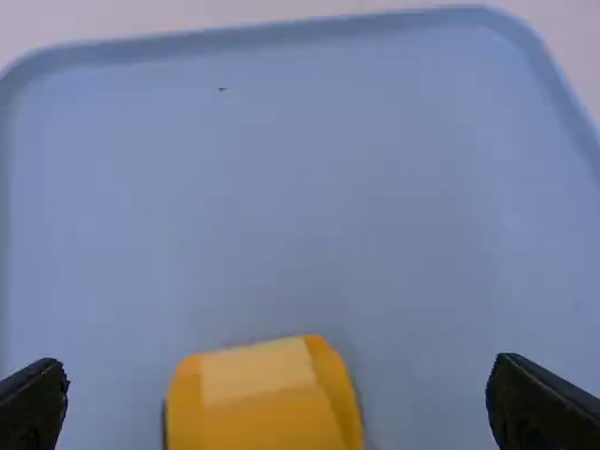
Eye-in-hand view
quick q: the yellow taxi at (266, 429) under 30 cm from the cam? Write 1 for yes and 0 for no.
1
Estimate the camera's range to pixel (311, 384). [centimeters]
Maybe 13.7 cm.
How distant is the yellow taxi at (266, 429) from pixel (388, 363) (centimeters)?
Best guess: 6.1 cm.
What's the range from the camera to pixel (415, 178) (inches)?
It's roughly 8.1 in from the lens.
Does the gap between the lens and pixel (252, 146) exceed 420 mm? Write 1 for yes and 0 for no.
0
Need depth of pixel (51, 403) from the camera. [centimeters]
About 8.8 cm.
